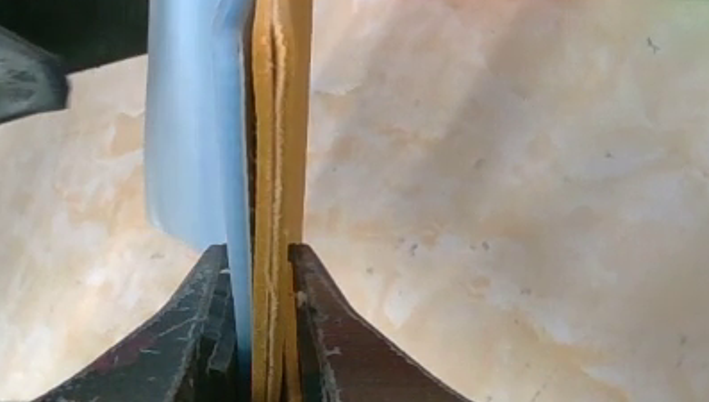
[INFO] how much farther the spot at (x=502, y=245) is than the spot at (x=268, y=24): 16.2cm.
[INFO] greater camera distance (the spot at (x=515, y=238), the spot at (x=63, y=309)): The spot at (x=63, y=309).
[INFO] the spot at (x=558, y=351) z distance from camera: 24.1cm.
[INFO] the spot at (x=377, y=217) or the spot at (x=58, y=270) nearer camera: The spot at (x=377, y=217).
